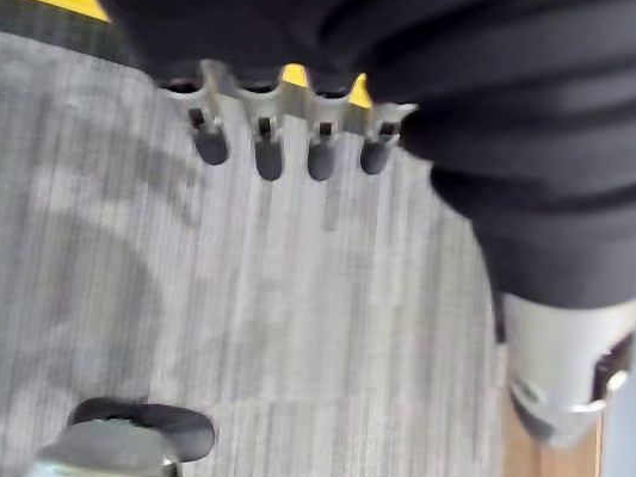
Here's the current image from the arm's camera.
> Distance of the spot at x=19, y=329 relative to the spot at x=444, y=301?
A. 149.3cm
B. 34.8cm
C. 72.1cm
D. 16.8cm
C. 72.1cm
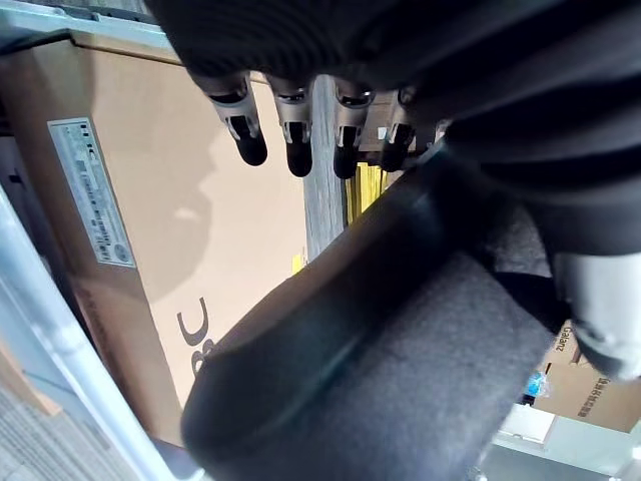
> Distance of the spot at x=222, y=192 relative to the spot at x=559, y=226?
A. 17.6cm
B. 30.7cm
B. 30.7cm
